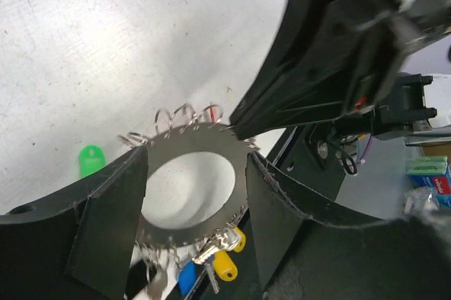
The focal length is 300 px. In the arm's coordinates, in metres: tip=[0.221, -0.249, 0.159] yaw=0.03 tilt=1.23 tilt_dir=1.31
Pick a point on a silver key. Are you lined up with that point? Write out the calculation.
Silver key: at (155, 288)
Where the gripper would land if lowered vertically: (95, 170)
Gap right in the image ≈ 0.066 m
Gap up in the image ≈ -0.104 m
Image right, in the arm's axes = (cos(yaw), sin(yaw)) = (cos(0.03), sin(0.03)) = (1.000, 0.030)
Image up, in the arm's axes = (-sin(yaw), cos(yaw)) = (-0.030, 1.000)
Move = gap right × image right + gap up × image up = 0.066 × (1.000, 0.030) + (-0.104) × (-0.030, 1.000) = (0.069, -0.102) m
Target = tip + move = (0.221, -0.249) + (0.069, -0.102) = (0.290, -0.351) m
Distance to move = √(0.069² + (-0.102)²) = 0.123 m
Lined up (within 0.02 m)? 0.123 ≥ 0.02, so no
